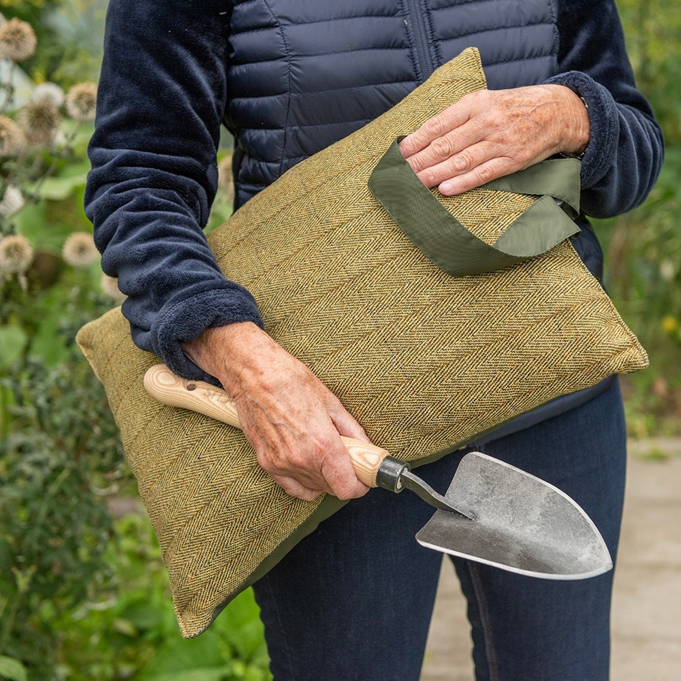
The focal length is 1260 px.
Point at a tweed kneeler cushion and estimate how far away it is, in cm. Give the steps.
Location: (355, 347)
Edge pixels: (147, 502), (551, 200)
Apparent size = √((551 - 147)² + (502 - 200)²) = 504 px
Real size ≈ 35.4 cm
Distance = focal length × real size / apparent size = 1260 × 35.4 / 504 = 88.5 cm
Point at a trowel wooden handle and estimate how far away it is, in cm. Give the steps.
Location: (228, 413)
Edge pixels: (144, 376), (379, 464)
Apparent size = √((379 - 144)² + (464 - 376)²) = 251 px
Real size ≈ 17.7 cm
Distance = focal length × real size / apparent size = 1260 × 17.7 / 251 = 88.9 cm
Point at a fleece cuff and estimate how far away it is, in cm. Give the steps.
Location: (597, 122)
Edge pixels: (579, 71), (604, 176)
Apparent size = √((604 - 579)² + (176 - 71)²) = 108 px
Real size ≈ 7.8 cm
Distance = focal length × real size / apparent size = 1260 × 7.8 / 108 = 91.0 cm
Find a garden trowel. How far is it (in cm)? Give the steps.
Location: (464, 511)
Edge pixels: (144, 378), (611, 562)
Apparent size = √((611 - 144)² + (562 - 378)²) = 502 px
Real size ≈ 34.4 cm
Distance = focal length × real size / apparent size = 1260 × 34.4 / 502 = 86.3 cm
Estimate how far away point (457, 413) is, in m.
0.876
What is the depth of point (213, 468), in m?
0.893
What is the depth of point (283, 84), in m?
0.917
